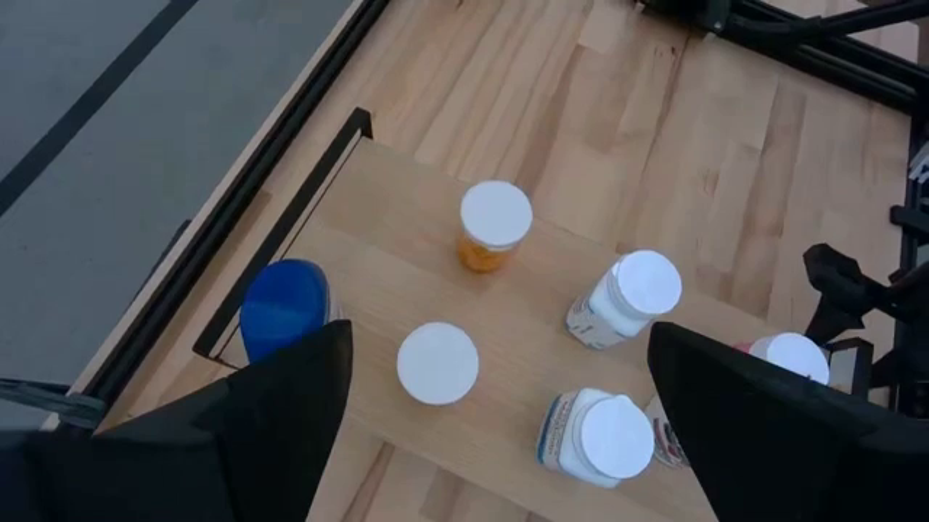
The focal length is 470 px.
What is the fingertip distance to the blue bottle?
0.154 m.
